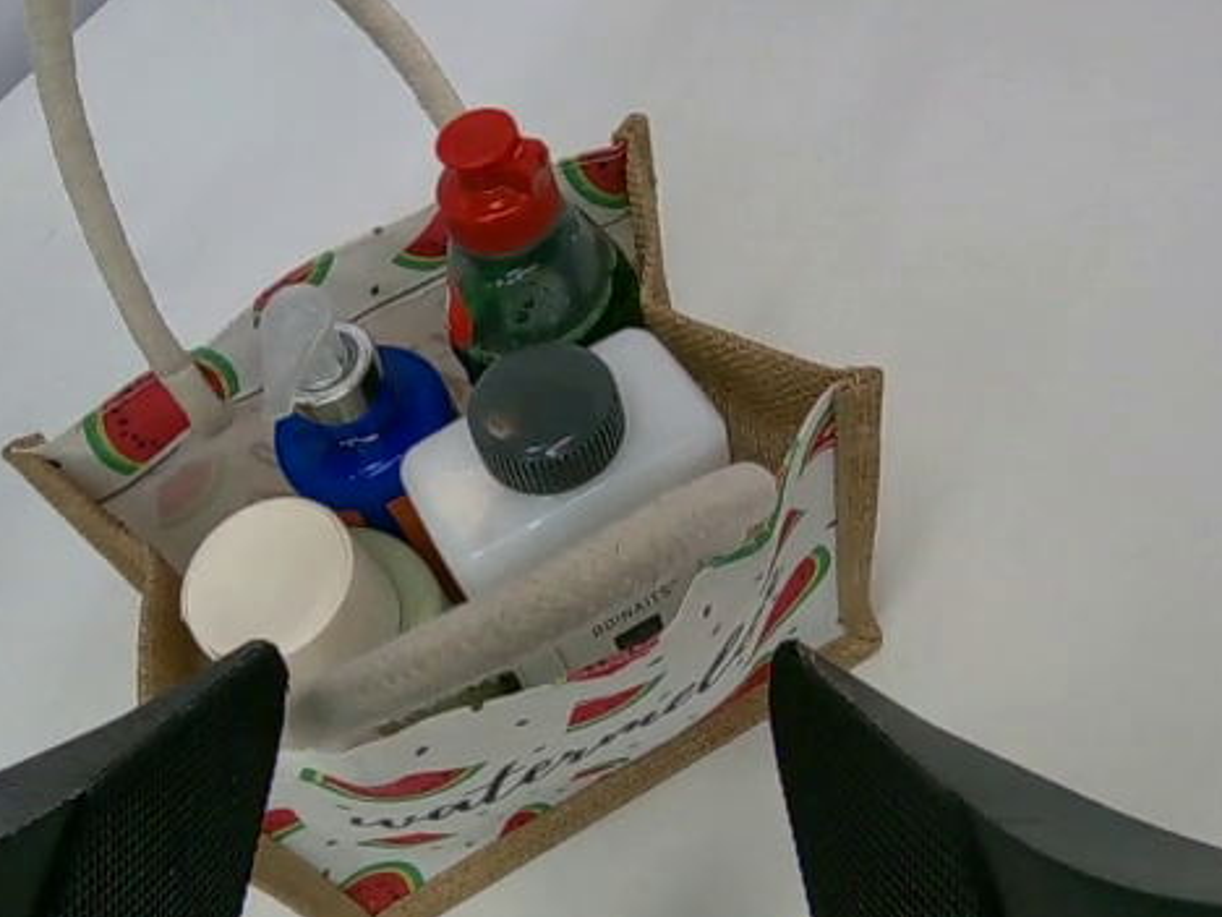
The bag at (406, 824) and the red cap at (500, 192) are 0.18 m apart.
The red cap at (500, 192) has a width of 0.03 m.
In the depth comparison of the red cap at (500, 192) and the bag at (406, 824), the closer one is the red cap.
